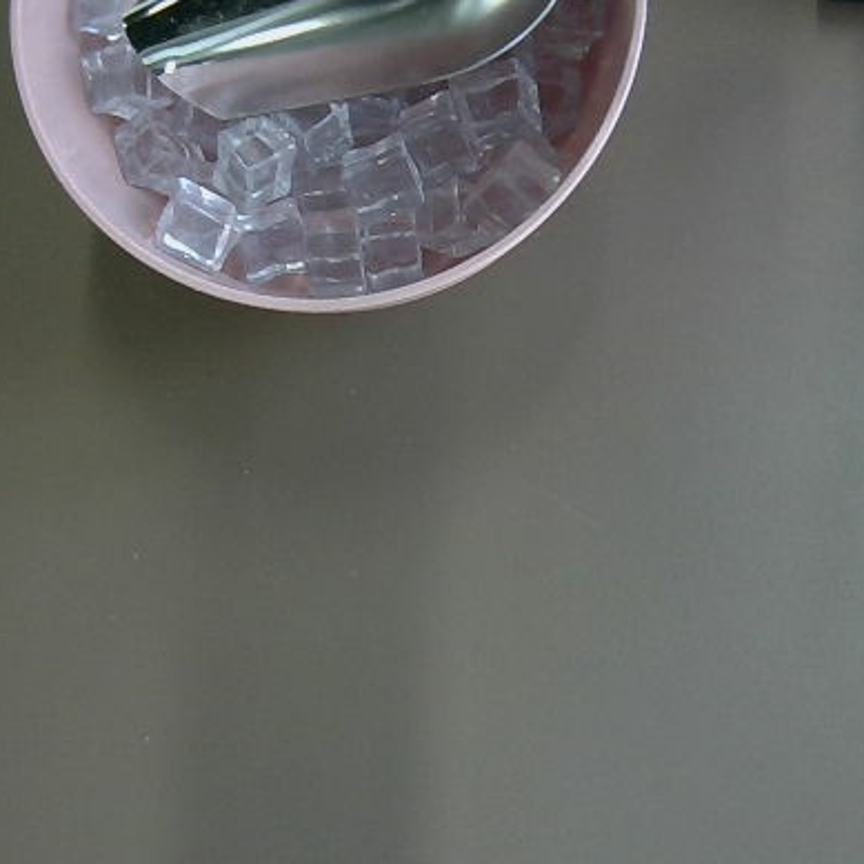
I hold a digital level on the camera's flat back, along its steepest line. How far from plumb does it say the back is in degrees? 84°
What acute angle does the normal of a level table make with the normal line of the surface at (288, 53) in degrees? 33°
